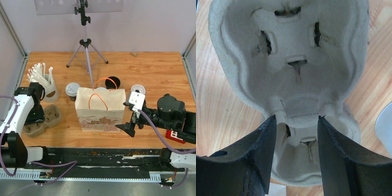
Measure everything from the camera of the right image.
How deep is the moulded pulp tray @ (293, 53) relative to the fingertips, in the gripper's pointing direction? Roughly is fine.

roughly 0.06 metres

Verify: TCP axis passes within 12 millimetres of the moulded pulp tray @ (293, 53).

no

